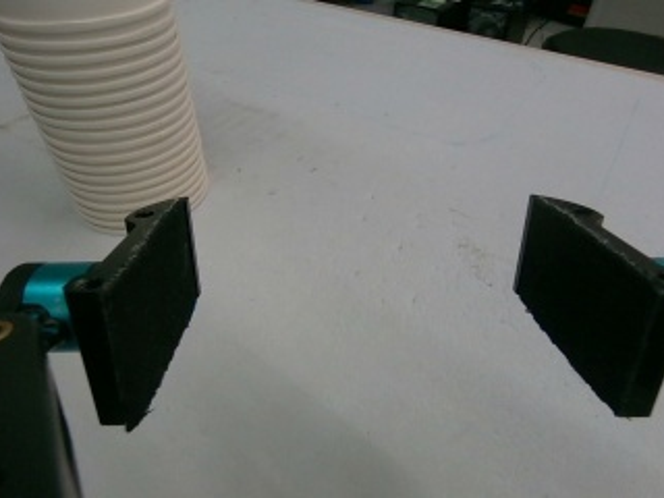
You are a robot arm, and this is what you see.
[INFO] distance from camera to point [252, 237]: 8.9 inches.
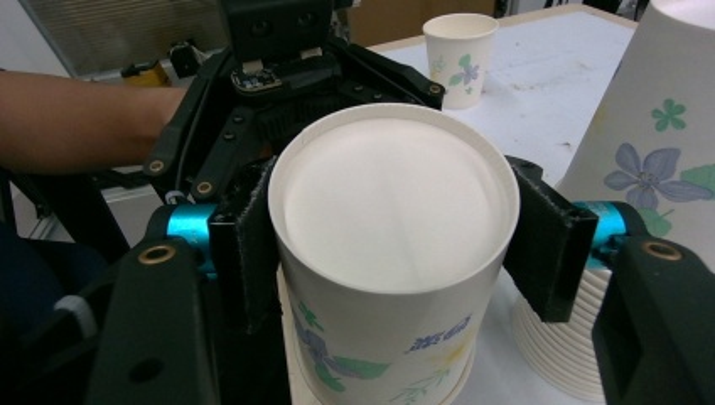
[INFO] distance from camera to point [636, 159]: 4.2 inches.
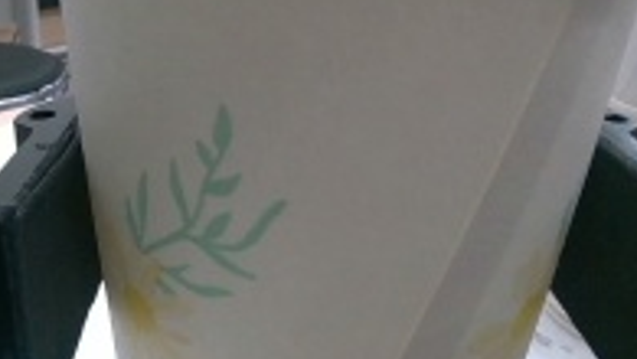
[INFO] distance from camera to point [429, 53]: 2.4 inches.
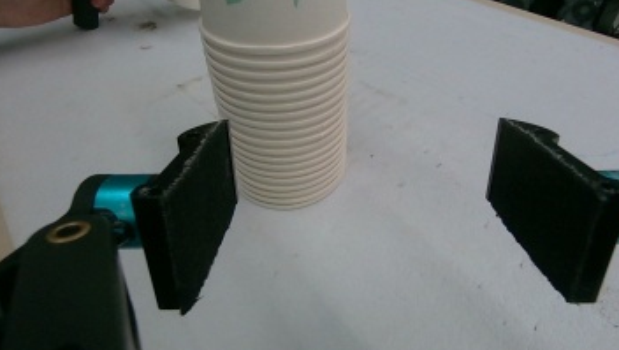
[INFO] distance from camera to point [604, 326]: 6.6 inches.
